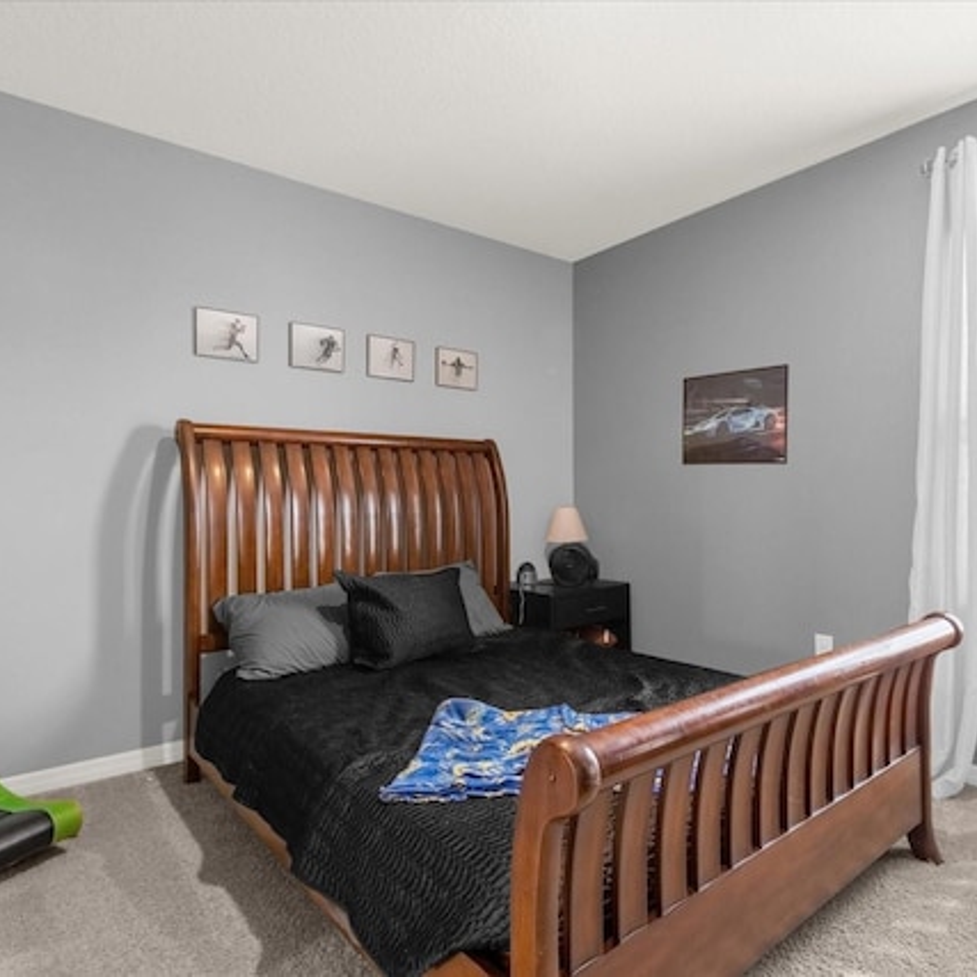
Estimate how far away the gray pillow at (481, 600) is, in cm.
340.2
